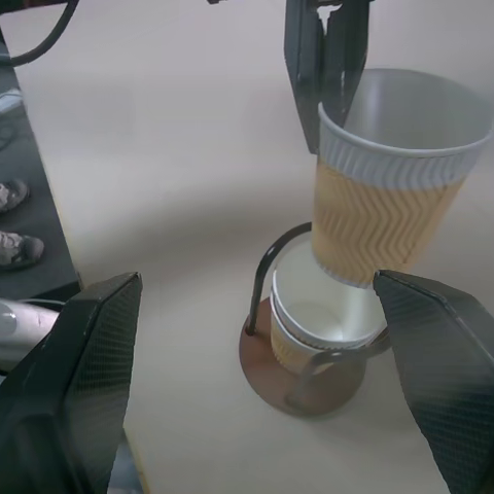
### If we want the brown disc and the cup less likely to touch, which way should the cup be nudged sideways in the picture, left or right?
right

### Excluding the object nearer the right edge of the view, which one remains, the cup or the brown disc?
the brown disc

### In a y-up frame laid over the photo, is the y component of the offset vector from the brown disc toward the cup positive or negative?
positive

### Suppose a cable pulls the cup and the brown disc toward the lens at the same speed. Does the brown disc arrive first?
no

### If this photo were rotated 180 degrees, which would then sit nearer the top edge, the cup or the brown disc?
the brown disc

